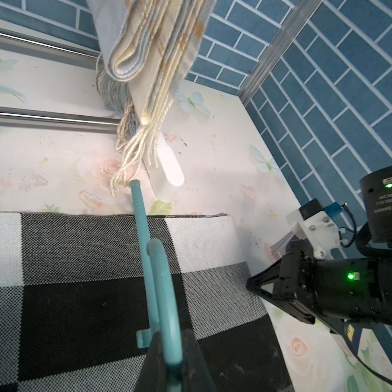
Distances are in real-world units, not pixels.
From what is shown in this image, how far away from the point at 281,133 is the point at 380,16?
0.263m

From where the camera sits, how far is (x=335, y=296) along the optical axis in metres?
0.216

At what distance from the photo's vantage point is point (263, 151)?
23.96 inches

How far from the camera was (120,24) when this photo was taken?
198mm

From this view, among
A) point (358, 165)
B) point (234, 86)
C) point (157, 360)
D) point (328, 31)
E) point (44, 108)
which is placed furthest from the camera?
point (234, 86)

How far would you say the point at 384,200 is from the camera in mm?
190

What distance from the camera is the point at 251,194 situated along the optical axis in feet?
1.559

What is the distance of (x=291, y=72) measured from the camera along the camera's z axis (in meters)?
0.638

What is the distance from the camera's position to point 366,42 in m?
0.509

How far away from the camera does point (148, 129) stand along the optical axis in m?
0.278

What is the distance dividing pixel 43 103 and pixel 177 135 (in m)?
0.235

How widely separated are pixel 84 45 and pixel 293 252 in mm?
558

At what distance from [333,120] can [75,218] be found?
0.581 m

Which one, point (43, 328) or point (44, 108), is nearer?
point (43, 328)

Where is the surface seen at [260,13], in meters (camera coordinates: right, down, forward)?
(0.151, -0.413, 0.582)

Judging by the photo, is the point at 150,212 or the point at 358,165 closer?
the point at 150,212

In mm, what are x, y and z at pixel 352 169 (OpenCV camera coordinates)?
(335, -52, 521)

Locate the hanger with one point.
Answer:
(165,288)
